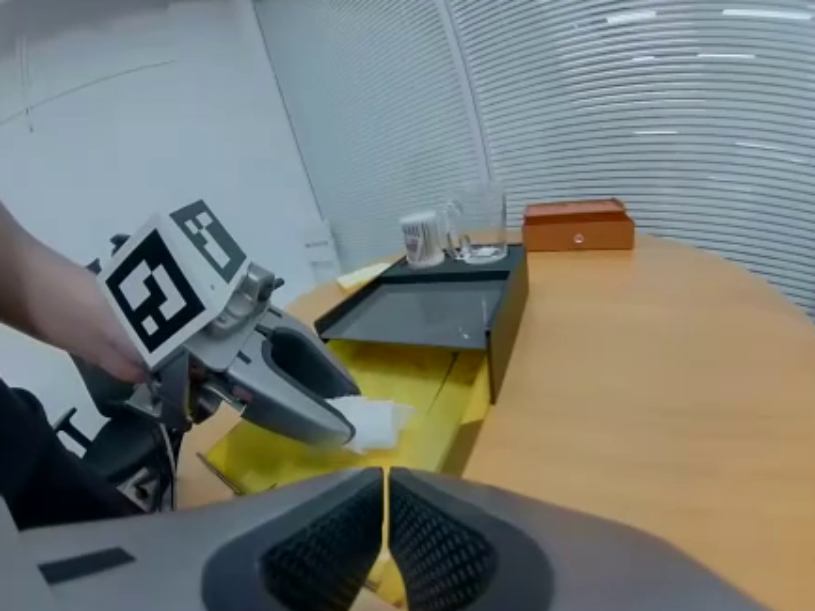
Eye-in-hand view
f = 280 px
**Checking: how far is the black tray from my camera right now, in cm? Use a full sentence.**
From where the picture was taken, the black tray is about 31.0 cm away.

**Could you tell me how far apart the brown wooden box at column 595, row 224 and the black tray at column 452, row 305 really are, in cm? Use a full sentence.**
The distance separating the brown wooden box at column 595, row 224 and the black tray at column 452, row 305 is roughly 43.9 cm.

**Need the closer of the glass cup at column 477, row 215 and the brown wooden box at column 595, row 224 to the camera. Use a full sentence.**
Looking at the glass cup at column 477, row 215 and the brown wooden box at column 595, row 224, what sits nearer the lens is the glass cup.

